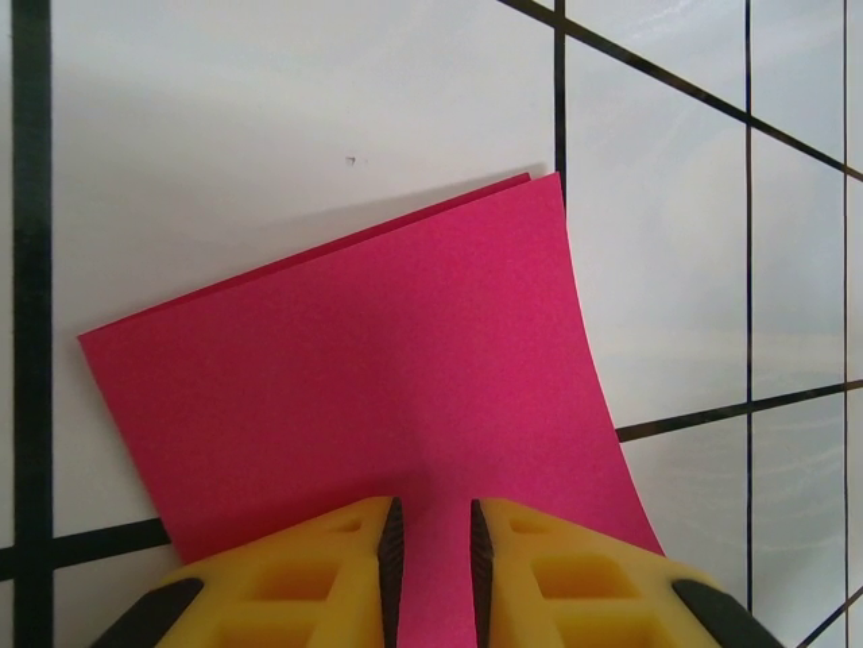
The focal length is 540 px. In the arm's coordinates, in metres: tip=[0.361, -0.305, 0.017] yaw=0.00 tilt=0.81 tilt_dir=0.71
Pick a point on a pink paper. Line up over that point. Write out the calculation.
Pink paper: pixel (409, 361)
Spot straight below the gripper: (412, 511)
Gap right in the picture: about -0.001 m
Gap up in the picture: about 0.028 m
Picture right, in the arm's axes = (cos(yaw), sin(yaw)) = (cos(0.00), sin(0.00)) = (1.000, 0.000)
Picture up, in the arm's axes = (-sin(yaw), cos(yaw)) = (0.000, 1.000)
Move = gap right * picture right + gap up * picture up = -0.001 * (1.000, 0.000) + 0.028 * (0.000, 1.000) = (-0.001, 0.028) m
Goal = tip + move = (0.361, -0.305) + (-0.001, 0.028) = (0.360, -0.277) m
Distance to move = sqrt((-0.001)^2 + 0.028^2) = 0.028 m
Lined up already (within 0.02 m)? 0.028 >= 0.02, so no
